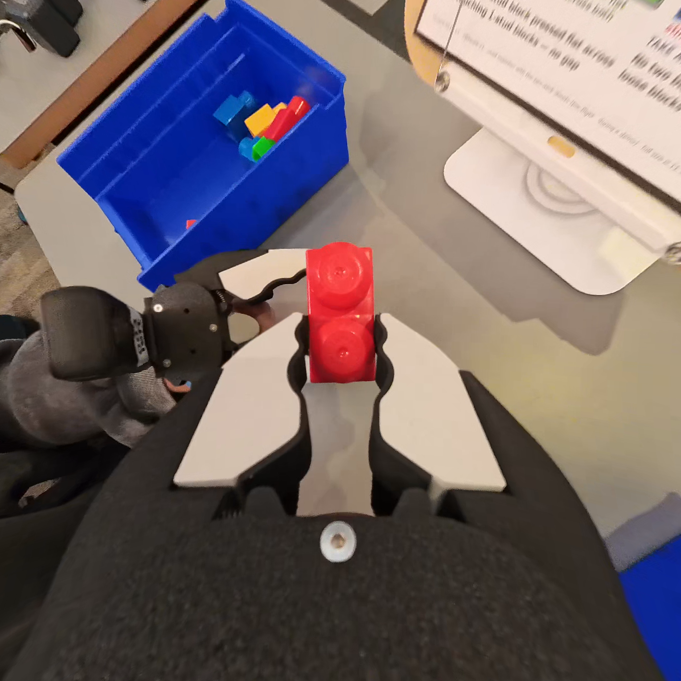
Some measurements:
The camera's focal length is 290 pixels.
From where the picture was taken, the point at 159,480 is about 6.2 centimetres away.
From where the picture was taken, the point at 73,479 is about 35.6 centimetres away.
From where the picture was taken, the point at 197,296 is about 21.3 centimetres away.
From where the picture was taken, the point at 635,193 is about 16.9 centimetres away.
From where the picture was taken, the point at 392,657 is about 3.8 centimetres away.
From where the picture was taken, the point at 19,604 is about 25.7 centimetres away.
